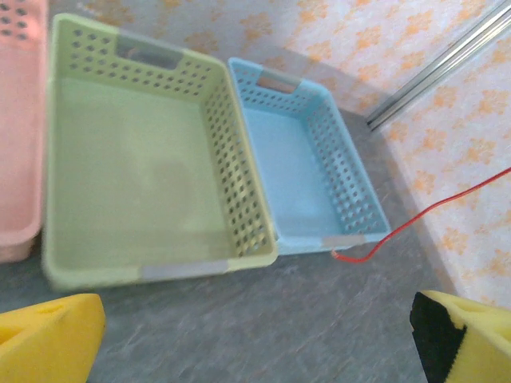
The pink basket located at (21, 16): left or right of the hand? The answer is left.
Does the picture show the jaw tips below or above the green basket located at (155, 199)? In the picture, the jaw tips are below the green basket located at (155, 199).
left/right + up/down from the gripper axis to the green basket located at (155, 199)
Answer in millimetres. In the end effector's frame, pointing the fingers straight at the green basket located at (155, 199) calls for a shift of 120 mm left and 99 mm down.
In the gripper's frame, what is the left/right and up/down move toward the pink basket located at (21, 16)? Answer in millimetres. Aligning the claw with the pink basket located at (21, 16) in the end effector's frame takes 261 mm left and 97 mm up.
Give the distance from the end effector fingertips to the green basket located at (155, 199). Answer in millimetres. The green basket located at (155, 199) is 306 mm away.
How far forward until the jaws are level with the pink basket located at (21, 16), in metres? Approximately 0.323 m.
